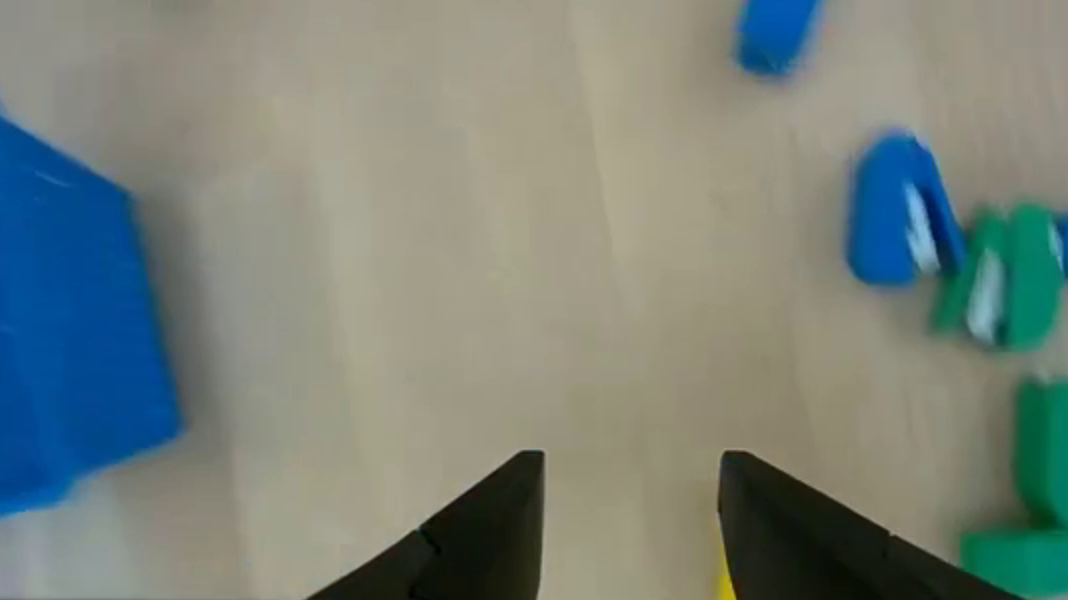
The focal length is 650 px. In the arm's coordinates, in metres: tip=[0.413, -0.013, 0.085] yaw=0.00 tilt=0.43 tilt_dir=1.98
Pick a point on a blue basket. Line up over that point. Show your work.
Blue basket: at (51, 401)
Going straight down, the gripper lands at: (657, 442)
Error right in the picture: about -0.149 m
Error up in the picture: about 0.013 m
Picture right, in the arm's axes = (cos(yaw), sin(yaw)) = (cos(0.00), sin(0.00)) = (1.000, 0.000)
Picture up, in the arm's axes = (-sin(yaw), cos(yaw)) = (0.000, 1.000)
Move = error right * picture right + error up * picture up = -0.149 * (1.000, 0.000) + 0.013 * (0.000, 1.000) = (-0.149, 0.013) m
Target = tip + move = (0.413, -0.013) + (-0.149, 0.013) = (0.264, 0.000) m
Distance to move = sqrt((-0.149)^2 + 0.013^2) = 0.150 m
Lined up to begin with (within 0.02 m)? 0.150 >= 0.02, so no
